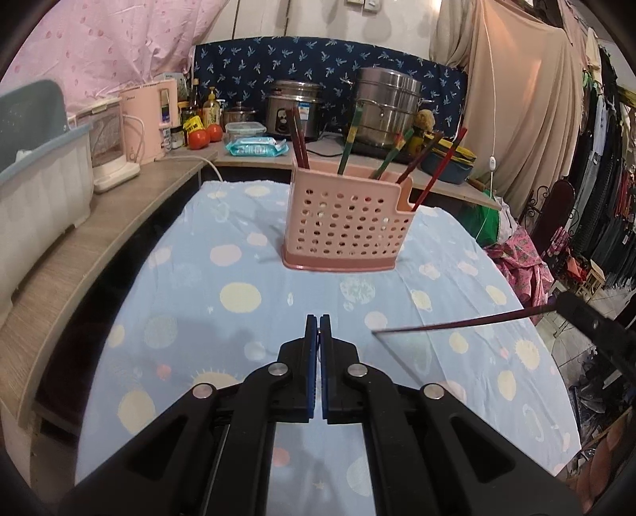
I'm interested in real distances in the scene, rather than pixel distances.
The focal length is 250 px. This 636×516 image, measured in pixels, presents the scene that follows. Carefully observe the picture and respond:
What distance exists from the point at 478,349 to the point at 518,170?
4.369 ft

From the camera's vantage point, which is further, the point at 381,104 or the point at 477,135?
the point at 477,135

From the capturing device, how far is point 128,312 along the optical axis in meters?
0.241

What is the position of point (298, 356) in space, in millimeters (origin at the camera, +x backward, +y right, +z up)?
(-90, -8, -39)

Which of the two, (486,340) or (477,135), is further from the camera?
(477,135)

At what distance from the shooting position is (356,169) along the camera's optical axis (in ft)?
1.113

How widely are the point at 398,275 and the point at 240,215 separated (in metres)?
0.304

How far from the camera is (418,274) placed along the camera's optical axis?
38.9cm

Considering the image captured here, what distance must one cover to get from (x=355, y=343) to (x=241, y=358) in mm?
131

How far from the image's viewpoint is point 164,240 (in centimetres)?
35.5

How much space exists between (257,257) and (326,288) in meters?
0.115

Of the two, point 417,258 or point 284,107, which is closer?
point 417,258

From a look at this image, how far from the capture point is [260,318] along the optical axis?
0.280 meters

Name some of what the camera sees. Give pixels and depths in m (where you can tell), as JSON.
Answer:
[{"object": "pink kettle", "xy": [149, 119], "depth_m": 0.481}, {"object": "pink perforated utensil basket", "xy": [346, 226], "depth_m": 0.328}, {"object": "wooden counter", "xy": [80, 238]}, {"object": "dark red chopstick", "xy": [457, 324]}, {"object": "white bin", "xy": [36, 186]}]

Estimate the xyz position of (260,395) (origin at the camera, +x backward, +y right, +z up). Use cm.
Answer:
(-6.3, -1.7, -4.1)

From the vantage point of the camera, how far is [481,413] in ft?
0.658

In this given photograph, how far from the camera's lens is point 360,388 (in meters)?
0.070

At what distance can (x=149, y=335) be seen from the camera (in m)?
0.225
